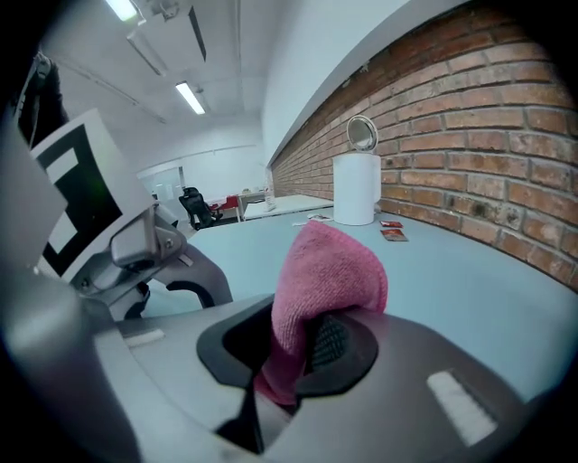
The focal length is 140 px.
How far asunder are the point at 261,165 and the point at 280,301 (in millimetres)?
3967

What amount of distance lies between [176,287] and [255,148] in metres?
4.075

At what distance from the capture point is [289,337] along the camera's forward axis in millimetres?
75

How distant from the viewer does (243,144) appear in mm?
3276

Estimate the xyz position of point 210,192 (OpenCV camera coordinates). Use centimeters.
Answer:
(-224.2, -103.1, 344.6)

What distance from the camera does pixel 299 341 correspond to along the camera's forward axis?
0.076 m

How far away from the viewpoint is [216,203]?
9.367 feet

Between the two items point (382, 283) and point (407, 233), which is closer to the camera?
point (382, 283)

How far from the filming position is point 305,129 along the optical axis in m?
1.085

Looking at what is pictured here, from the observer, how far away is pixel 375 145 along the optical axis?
1.169ft

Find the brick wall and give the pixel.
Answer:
(488,137)

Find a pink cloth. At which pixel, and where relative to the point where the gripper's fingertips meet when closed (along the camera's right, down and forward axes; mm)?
(330, 272), offset (30, -27, -29)

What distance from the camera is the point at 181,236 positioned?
3.26 inches

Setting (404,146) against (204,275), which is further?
(404,146)

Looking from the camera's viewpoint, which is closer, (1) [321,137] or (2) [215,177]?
(1) [321,137]

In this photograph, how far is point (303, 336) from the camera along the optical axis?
0.077m

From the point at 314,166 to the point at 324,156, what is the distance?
0.193m

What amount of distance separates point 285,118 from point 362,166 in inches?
48.92

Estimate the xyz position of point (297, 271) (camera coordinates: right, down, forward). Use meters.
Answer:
(0.004, 0.027, 0.083)
